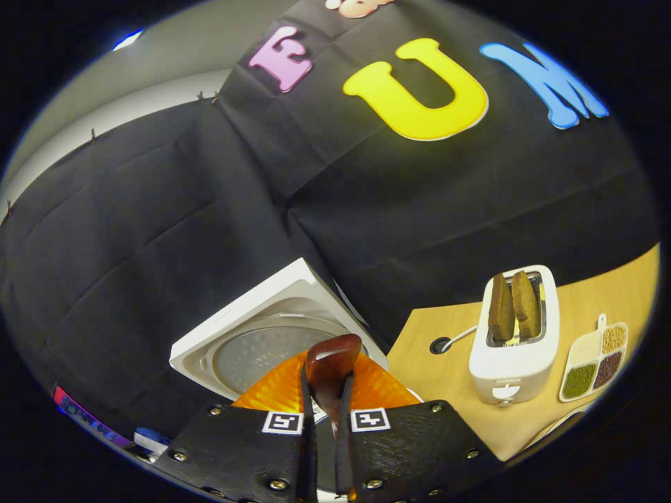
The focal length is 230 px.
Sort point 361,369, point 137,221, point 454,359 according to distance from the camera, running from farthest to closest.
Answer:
point 137,221
point 454,359
point 361,369

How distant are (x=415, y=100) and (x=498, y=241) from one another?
0.447 m

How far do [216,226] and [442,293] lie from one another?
0.849 m

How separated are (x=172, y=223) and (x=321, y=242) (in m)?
0.568

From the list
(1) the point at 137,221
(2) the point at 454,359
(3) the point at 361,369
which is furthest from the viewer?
(1) the point at 137,221

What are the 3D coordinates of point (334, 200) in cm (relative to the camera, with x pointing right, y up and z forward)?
(-0.2, 16.8, 64.1)

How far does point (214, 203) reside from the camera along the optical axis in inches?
30.90

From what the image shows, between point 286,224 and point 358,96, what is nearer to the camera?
point 358,96

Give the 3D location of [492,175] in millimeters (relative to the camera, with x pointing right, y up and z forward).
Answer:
(353, 194, 384)

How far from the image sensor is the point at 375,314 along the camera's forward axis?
2.488 feet

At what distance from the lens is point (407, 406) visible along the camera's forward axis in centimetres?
6.7

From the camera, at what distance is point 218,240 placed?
790 millimetres

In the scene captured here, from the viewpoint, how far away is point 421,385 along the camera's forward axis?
36.3 centimetres

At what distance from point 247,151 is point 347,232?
1.521ft

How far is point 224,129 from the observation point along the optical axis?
2.071 feet

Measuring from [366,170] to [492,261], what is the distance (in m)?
0.449

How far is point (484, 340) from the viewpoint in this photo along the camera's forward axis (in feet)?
0.743

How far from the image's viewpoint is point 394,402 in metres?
0.078

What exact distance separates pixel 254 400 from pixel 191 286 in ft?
2.628

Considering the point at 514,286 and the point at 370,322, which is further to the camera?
the point at 370,322

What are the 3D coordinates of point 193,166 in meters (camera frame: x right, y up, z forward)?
(-0.578, 0.402, 0.727)

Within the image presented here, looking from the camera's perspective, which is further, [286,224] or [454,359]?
[286,224]

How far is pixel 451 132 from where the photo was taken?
1.262ft
